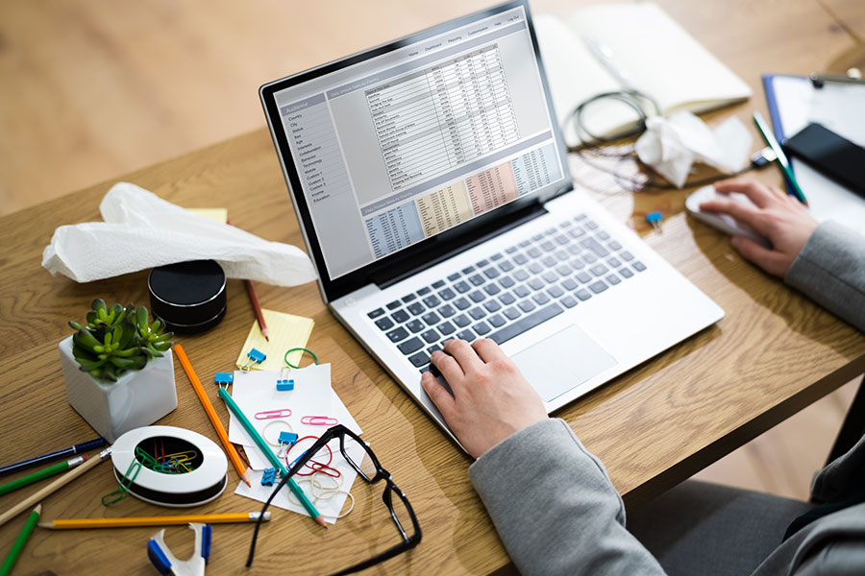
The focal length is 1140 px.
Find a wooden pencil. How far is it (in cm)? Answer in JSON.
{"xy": [156, 521], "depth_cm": 85.7}
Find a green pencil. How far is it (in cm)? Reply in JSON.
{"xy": [270, 455], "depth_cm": 89.8}
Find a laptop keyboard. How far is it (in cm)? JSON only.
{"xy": [509, 291], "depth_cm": 102.3}
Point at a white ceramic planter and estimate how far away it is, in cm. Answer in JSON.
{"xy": [120, 395], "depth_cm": 86.5}
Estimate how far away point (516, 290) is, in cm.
102.4
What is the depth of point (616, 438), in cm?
92.9
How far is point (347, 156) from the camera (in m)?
0.977
